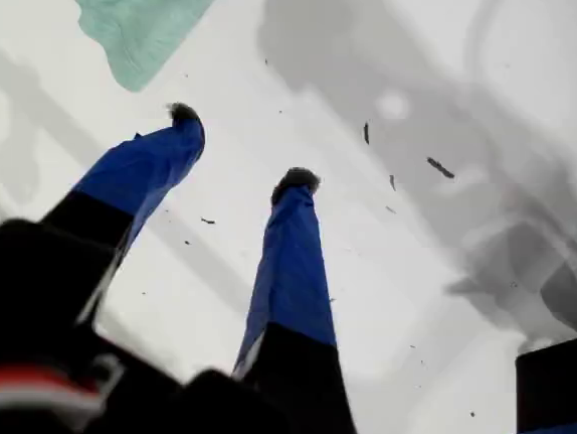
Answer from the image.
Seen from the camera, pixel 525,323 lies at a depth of 25.9 cm.
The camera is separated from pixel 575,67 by 19.4 cm.
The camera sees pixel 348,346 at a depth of 32.3 cm.
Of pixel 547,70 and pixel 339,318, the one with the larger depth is pixel 339,318.
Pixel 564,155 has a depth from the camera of 21.2 cm.
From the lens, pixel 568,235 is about 22.8 cm away.
